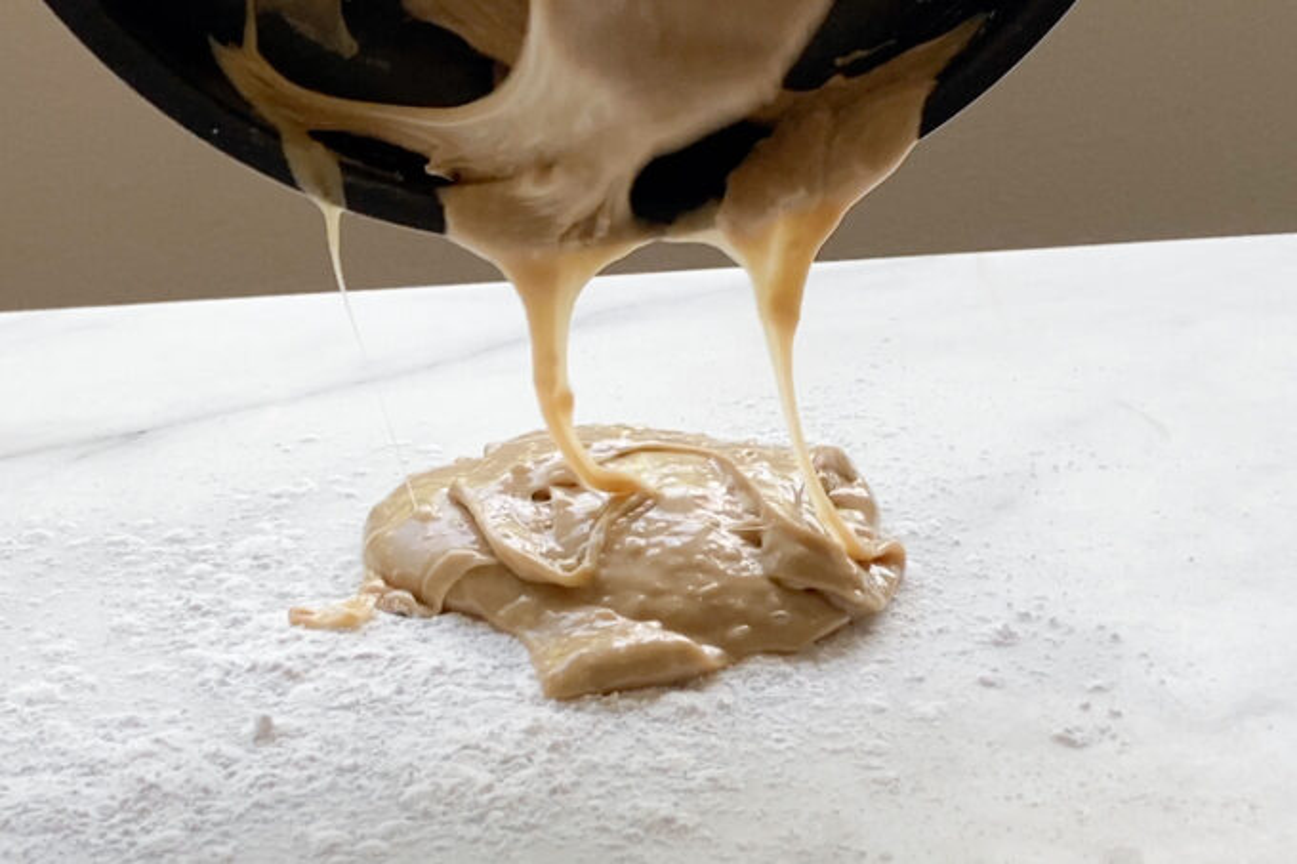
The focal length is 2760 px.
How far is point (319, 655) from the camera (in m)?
0.673
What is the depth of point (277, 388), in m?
0.853
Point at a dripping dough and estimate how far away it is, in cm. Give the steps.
Position in the image: (626, 554)
Endpoints: (300, 611), (901, 554)
Span in the image = √((901 − 300)² + (611 − 554)²) = 604 px
Physical span ≈ 15.0 cm
Distance = focal length × physical span / span in the image = 2760 × 15.0 / 604 = 68.5 cm
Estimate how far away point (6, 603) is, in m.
0.710
